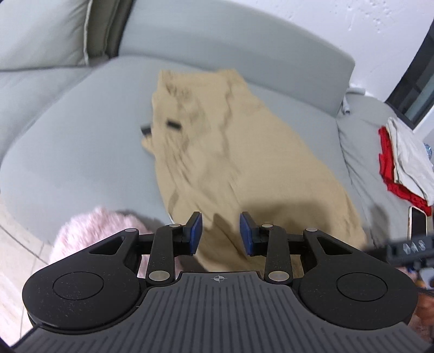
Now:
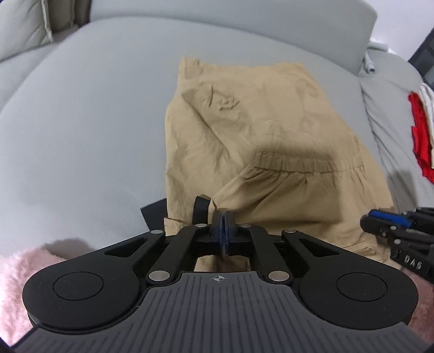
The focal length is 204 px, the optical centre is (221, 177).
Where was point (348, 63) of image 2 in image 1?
[325, 105]
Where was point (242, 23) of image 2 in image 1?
[243, 73]
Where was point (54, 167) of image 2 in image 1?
[115, 152]
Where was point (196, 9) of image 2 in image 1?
[209, 59]
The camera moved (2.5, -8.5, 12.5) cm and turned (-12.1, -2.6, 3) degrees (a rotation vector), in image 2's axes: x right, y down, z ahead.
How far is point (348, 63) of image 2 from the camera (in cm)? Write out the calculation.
Same point in image 1: (325, 105)
Lens distortion: too large to triangulate
Depth ≈ 45.4 cm
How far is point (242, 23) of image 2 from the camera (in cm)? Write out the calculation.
Same point in image 1: (243, 73)
Lens distortion: too large to triangulate
Depth ≈ 42.6 cm
